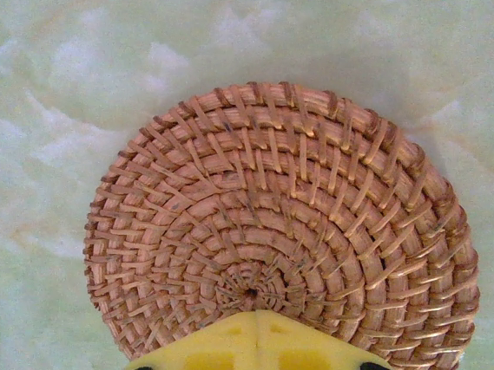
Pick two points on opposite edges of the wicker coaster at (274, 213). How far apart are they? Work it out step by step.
True size ≈ 10.0 cm
Edges: (90, 202), (477, 261)
Size in pixels = √((477 − 90)² + (261 − 202)²) = 391 px
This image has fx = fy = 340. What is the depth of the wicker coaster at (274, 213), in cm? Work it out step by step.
Distance = focal length × true size / size in pixels = 340 × 10.0 / 391 = 8.7 cm
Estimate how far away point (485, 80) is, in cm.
7.1
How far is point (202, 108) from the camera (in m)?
0.083
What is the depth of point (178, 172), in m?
0.087
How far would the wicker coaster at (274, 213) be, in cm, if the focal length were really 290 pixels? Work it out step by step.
Distance = focal length × true size / size in pixels = 290 × 10.0 / 391 = 7.4 cm
